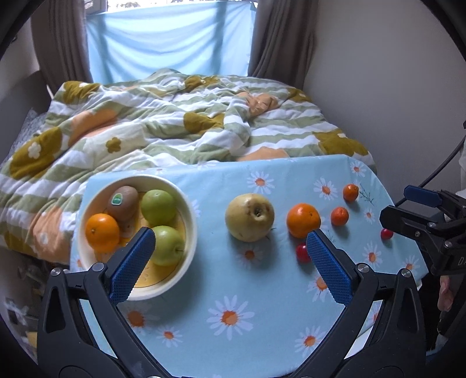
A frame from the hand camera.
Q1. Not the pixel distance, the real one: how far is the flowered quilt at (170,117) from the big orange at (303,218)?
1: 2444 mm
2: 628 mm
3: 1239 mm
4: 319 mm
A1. 2

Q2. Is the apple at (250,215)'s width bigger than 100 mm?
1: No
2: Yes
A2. 1

